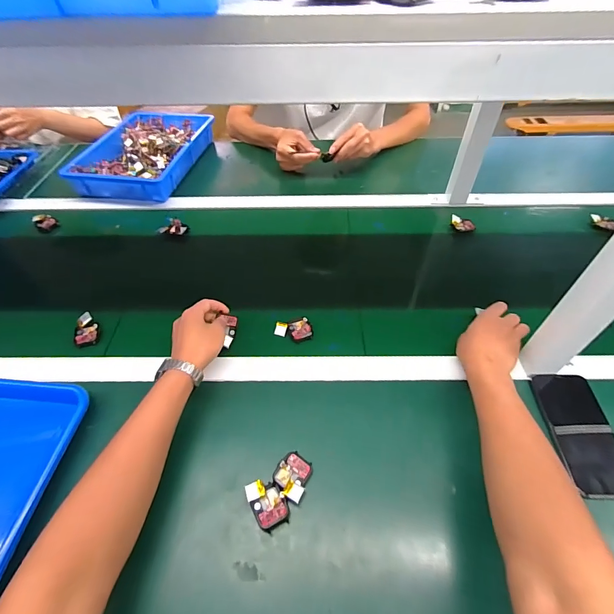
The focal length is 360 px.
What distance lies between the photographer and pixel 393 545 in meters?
0.388

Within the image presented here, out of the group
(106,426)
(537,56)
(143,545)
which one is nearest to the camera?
(537,56)

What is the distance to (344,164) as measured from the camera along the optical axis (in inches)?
35.91

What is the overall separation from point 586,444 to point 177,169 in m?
0.896

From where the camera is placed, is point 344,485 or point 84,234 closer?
point 344,485

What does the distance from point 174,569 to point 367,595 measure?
20.0 centimetres

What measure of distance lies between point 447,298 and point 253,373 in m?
0.590

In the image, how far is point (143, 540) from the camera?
14.79 inches

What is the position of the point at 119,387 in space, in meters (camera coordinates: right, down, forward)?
(-0.269, 0.116, 0.510)

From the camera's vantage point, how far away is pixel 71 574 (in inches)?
11.60

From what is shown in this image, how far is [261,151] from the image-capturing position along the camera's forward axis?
0.988 metres

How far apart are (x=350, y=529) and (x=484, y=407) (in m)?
0.207

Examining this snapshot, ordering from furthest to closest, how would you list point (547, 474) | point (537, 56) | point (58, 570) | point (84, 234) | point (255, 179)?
point (255, 179)
point (84, 234)
point (547, 474)
point (58, 570)
point (537, 56)

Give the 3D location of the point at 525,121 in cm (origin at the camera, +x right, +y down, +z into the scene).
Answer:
(132.4, -112.2, 215.6)

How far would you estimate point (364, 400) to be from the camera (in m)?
0.506

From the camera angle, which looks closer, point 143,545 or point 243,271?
point 143,545

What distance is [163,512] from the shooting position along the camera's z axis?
0.400 meters

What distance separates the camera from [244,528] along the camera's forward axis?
401 millimetres

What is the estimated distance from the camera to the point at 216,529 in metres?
0.399

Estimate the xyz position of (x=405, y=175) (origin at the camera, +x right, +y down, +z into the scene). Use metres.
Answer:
(0.244, -0.327, 0.883)

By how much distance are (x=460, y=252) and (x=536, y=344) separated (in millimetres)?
396

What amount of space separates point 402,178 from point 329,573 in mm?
806

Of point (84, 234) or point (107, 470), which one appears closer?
point (107, 470)
